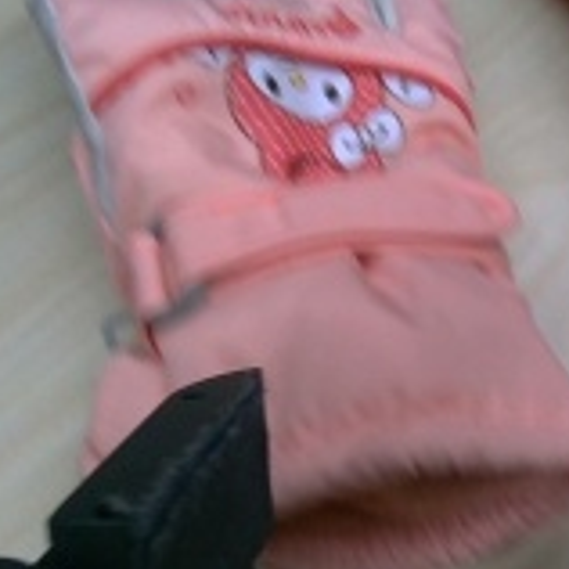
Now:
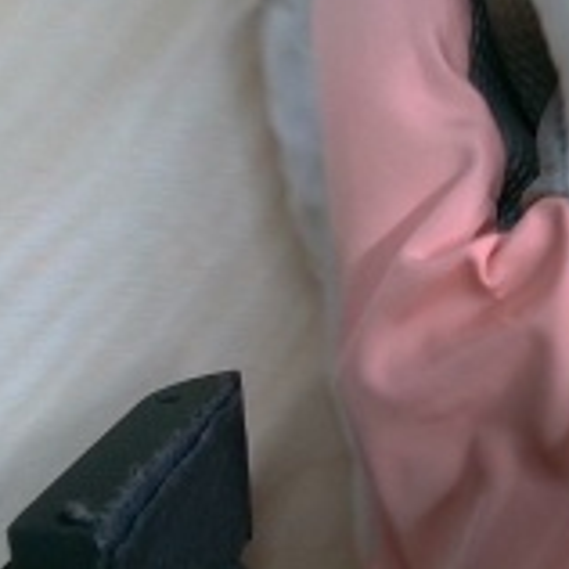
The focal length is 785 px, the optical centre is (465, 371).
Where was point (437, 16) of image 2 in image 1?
out of view
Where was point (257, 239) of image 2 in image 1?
[539, 16]
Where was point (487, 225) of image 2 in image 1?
out of view
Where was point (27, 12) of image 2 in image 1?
out of view
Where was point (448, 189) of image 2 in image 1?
out of view
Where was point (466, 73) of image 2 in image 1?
out of view
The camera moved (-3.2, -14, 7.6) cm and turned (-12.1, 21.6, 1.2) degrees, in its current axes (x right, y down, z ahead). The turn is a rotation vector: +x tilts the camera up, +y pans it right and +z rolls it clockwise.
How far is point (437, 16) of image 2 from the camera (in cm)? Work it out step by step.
Match in image 1: out of view, so can't triangulate
Estimated depth ≈ 8.5 cm
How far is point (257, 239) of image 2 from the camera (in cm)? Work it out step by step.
Match in image 1: (539, 16)
Lens distortion: small
With the camera's turn undone = (539, 16) rotated by (12.1, -21.6, -1.2) degrees = (214, -229)
Disparity in y = -229 - 239 = -468 px
Pixels from centre = -229 - 371 = -600 px
Depth = (focal length × move down - pixels from centre × move ahead) / disparity = (785 × (-14) - (-600) × 7.6) / (-468) = (-10990 - (-4560)) / (-468) = -6430 / (-468) = 13.7 cm
